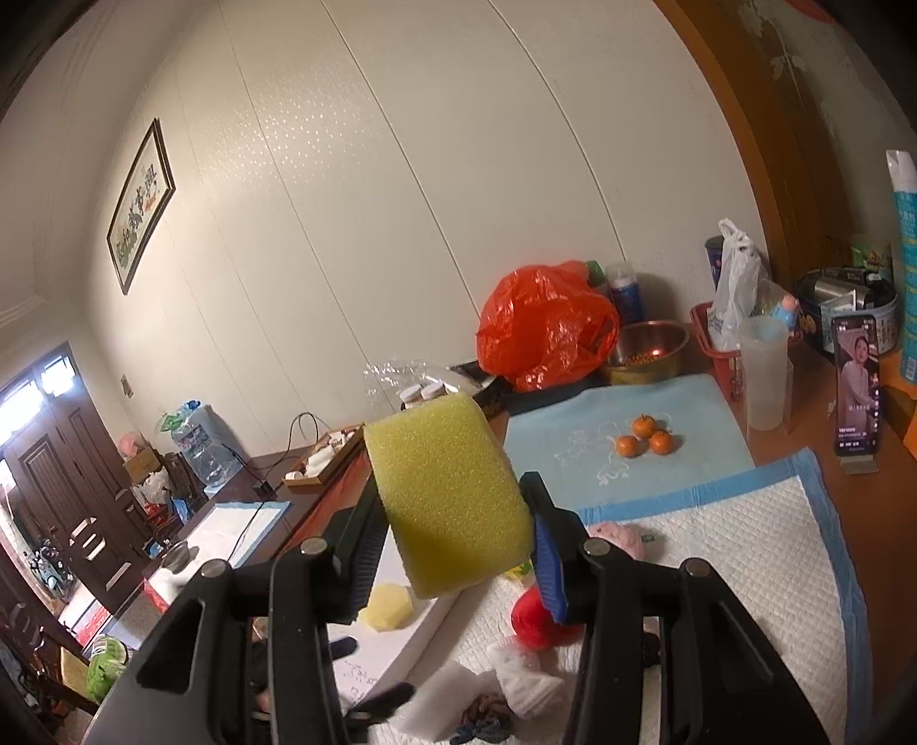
### Find the true width of the pale yellow sponge located at (459,518).
1. 4 cm
2. 3 cm
1.

### How far is the red basket from where the picture was taken?
1. 71 cm
2. 39 cm
2.

### Range to the pink plush located at (631,541)?
1. 29 cm
2. 60 cm
3. 86 cm
4. 42 cm
1.

### Which sits closer to the camera, the metal bowl located at (651,363) or the pale yellow sponge located at (459,518), in this frame?
1. the pale yellow sponge
2. the metal bowl
1.

